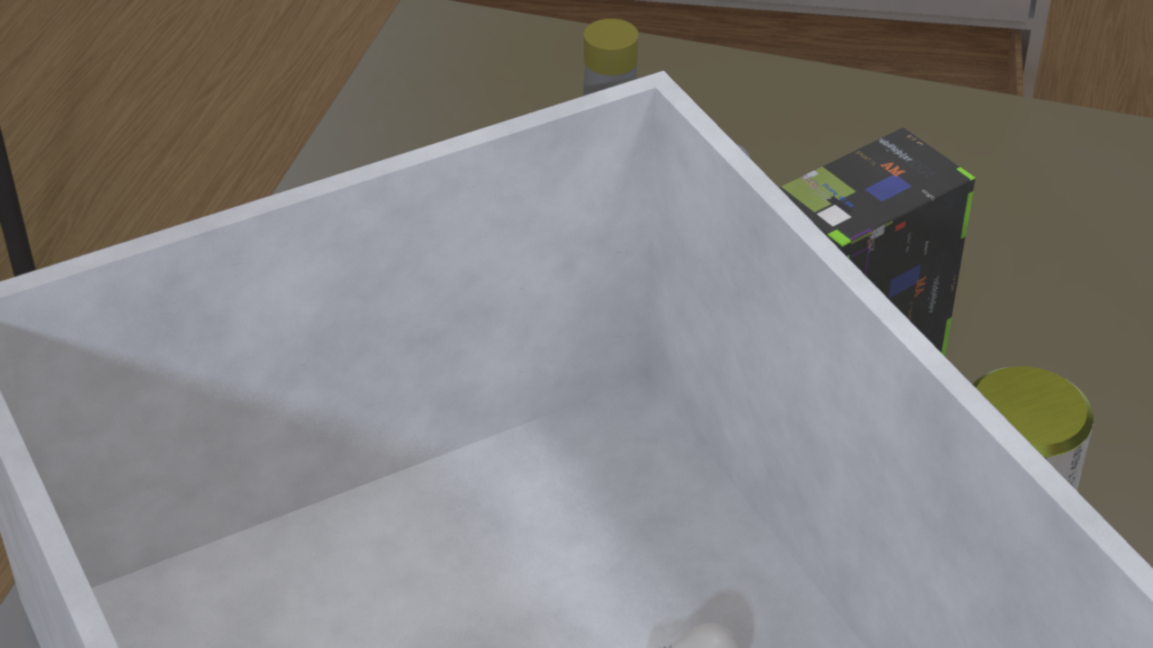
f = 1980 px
distance from camera to the point at (708,536)?
Options: 111.5 centimetres | 53.6 centimetres
Answer: 111.5 centimetres
What's the depth of the point at (995,373) in this frame?
Options: 104.2 centimetres | 69.2 centimetres
Answer: 104.2 centimetres
please estimate depth for the point at (435,223)
Options: 175.3 centimetres | 104.7 centimetres
Answer: 104.7 centimetres
